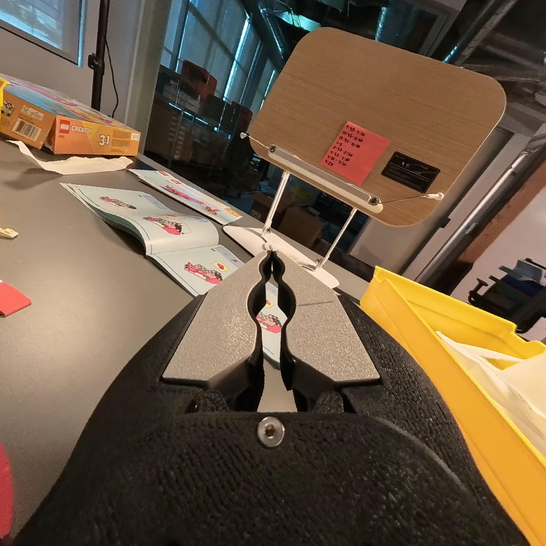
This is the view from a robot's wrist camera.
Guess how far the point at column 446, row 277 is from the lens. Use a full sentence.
The distance between the lens and the point at column 446, row 277 is 245.7 centimetres.
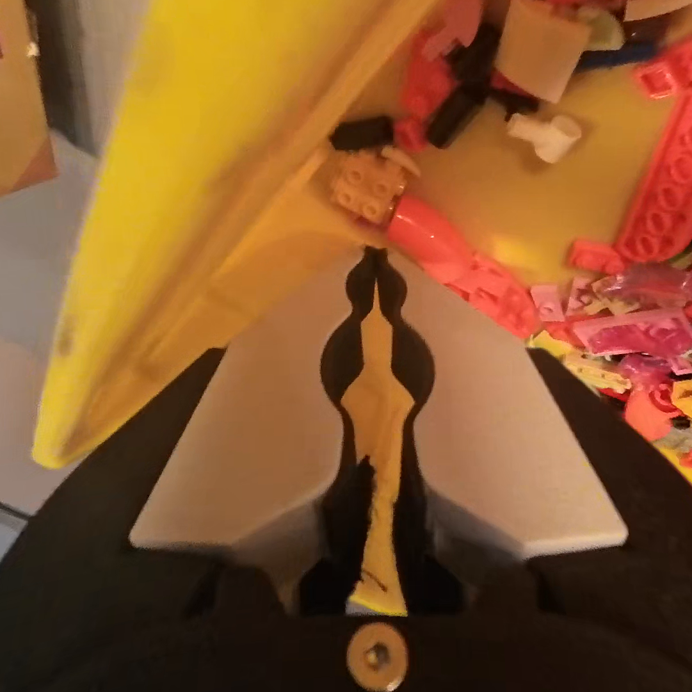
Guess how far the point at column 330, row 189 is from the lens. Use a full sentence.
The distance between the lens and the point at column 330, row 189 is 14.7 centimetres.
